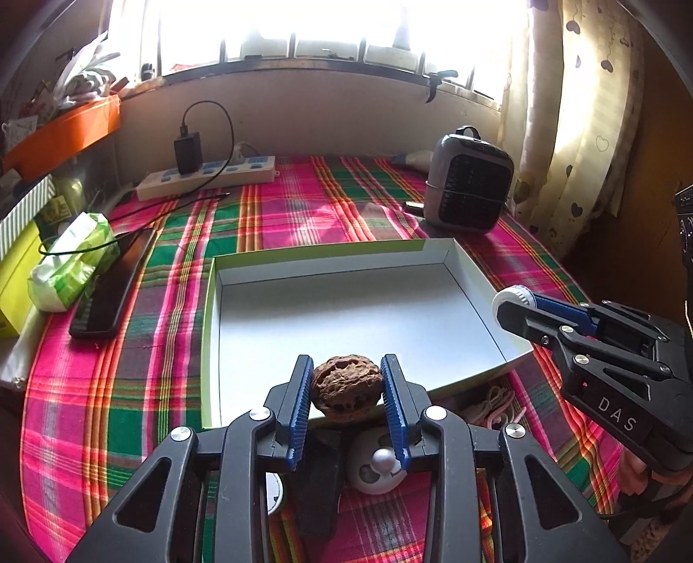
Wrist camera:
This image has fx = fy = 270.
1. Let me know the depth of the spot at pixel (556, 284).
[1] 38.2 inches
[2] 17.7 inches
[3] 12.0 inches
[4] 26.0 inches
3
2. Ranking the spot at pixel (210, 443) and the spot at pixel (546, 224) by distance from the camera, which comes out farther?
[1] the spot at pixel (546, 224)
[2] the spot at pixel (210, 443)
1
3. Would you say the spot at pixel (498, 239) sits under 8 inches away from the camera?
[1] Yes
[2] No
2
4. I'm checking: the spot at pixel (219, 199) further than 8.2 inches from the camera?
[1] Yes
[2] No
1
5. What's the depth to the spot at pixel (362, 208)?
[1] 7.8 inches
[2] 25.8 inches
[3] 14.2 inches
3
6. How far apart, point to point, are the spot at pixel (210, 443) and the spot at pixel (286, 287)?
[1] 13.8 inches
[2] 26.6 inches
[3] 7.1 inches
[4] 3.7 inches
3
